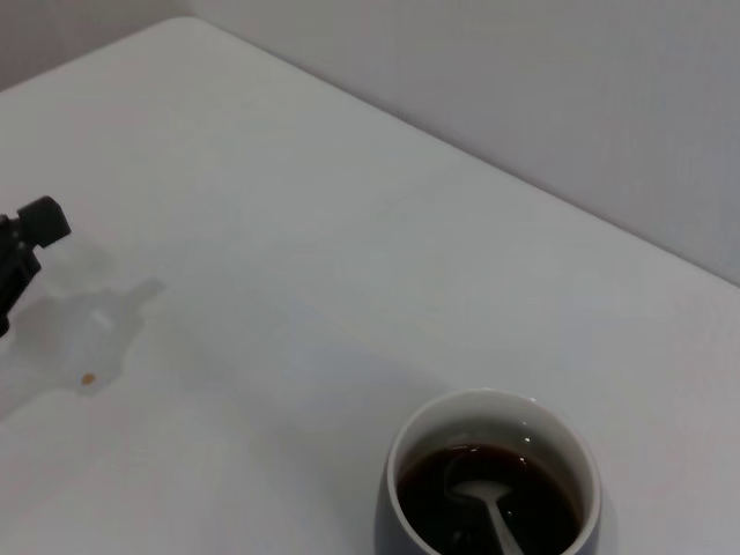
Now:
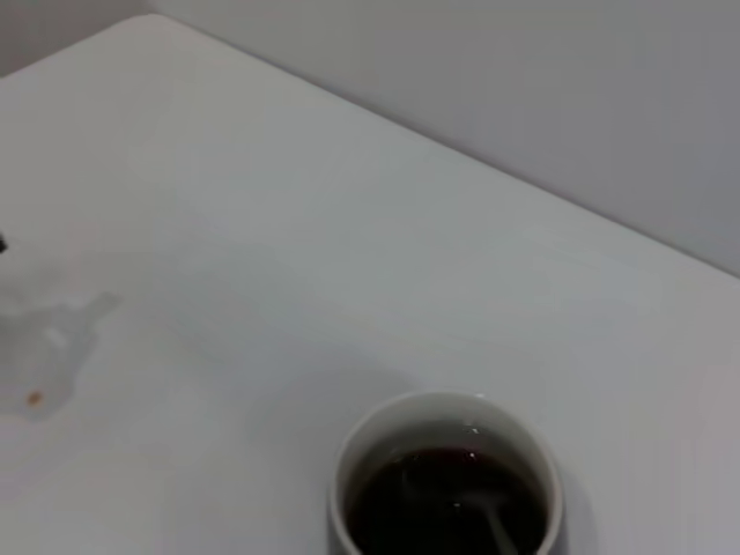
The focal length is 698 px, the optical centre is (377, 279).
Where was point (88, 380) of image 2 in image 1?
[135, 361]
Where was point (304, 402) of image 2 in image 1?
[338, 391]
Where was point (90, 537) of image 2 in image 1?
[140, 504]
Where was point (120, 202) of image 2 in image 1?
[162, 196]
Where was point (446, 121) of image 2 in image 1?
[473, 136]
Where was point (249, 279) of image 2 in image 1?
[285, 274]
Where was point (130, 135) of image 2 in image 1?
[169, 133]
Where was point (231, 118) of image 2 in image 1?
[266, 121]
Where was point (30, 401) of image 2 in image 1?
[84, 382]
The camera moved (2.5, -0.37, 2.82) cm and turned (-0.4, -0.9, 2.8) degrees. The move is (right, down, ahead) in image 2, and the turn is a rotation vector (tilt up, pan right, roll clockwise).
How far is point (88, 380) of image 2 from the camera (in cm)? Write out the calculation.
Match in image 1: (135, 361)
Lens distortion: small
Without the rotation = (135, 361) rotated by (0.4, 0.9, -2.8) degrees = (152, 367)
Disparity in x = 152 - 88 = 64 px
Pixels from centre = 152 - 377 = -225 px
Depth = (focal length · move right - pixels from centre · move ahead) / disparity = (698 · 2.5 - (-225) · 2.82) / 64 = (1745 - (-634.5)) / 64 = 2379.5 / 64 = 37.2 cm
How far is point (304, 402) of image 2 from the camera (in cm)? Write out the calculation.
Match in image 1: (338, 391)
Lens distortion: small
Without the rotation = (338, 391) rotated by (0.4, 0.9, -2.8) degrees = (354, 387)
Disparity in x = 354 - 304 = 50 px
Pixels from centre = 354 - 377 = -23 px
Depth = (focal length · move right - pixels from centre · move ahead) / disparity = (698 · 2.5 - (-23) · 2.82) / 50 = (1745 - (-64.86)) / 50 = 1809.86 / 50 = 36.2 cm
